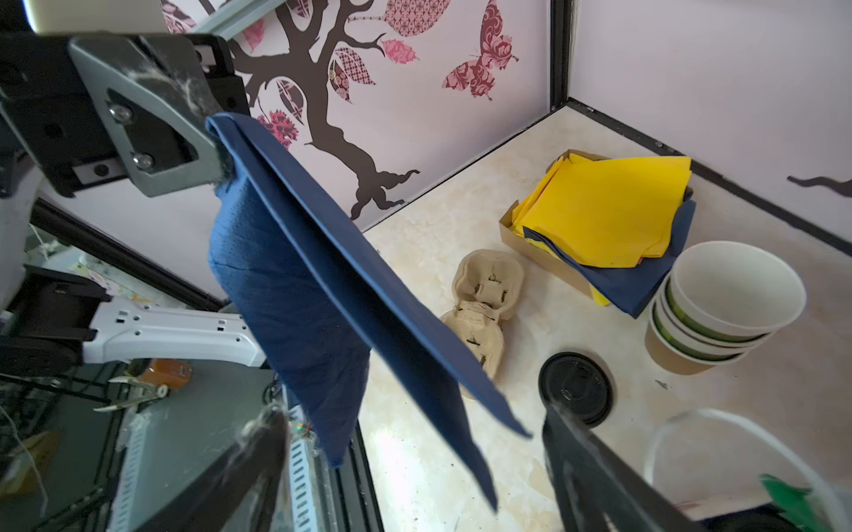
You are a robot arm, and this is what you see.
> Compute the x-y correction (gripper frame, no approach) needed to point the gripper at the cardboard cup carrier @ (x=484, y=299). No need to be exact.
right by 5in, down by 8in
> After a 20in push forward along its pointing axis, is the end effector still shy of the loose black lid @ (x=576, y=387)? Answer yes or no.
no
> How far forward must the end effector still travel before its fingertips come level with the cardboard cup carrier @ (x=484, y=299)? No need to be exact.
around 14in
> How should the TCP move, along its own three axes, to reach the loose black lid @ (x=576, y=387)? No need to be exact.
right by 9in, down by 9in, forward by 8in
